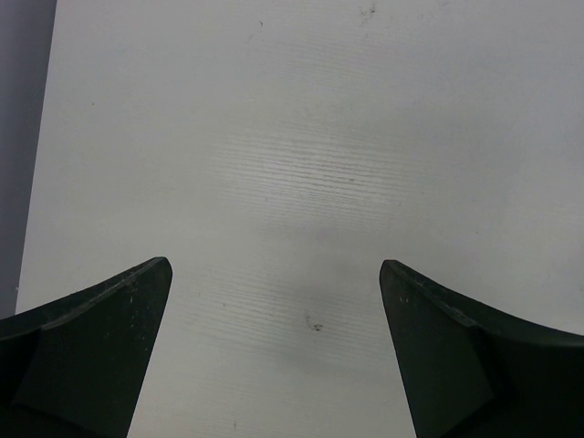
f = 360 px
<question>Along the viewing direction, how far away is point 58,394? Roughly is fine.</question>
<answer>Roughly 3 in from the viewpoint.</answer>
<question>How long would a straight line from point 58,394 to point 558,90 be? Roughly is fine.</question>
<answer>Looks like 15 in.</answer>
<question>Please report the distance between the lens and point 525,163. Roughly is fine.</question>
<answer>Its depth is about 11 in.</answer>
<question>What's nearer the camera in this picture, point 533,32 or point 407,309?</question>
<answer>Point 407,309, it seems.</answer>
<question>Let me know the depth of point 68,212. Roughly is fine.</question>
<answer>Estimated at 13 in.</answer>
<question>Give the 3D distance separating point 533,32 and point 149,396. Roughly is fine.</question>
<answer>approx 18 in</answer>
<question>Looking at this photo, what's the depth of point 558,90? Roughly is fine.</question>
<answer>I'd say 11 in.</answer>
<question>Compute the depth of point 149,396 in camera coordinates. Roughly is fine.</question>
<answer>13 in from the camera.</answer>
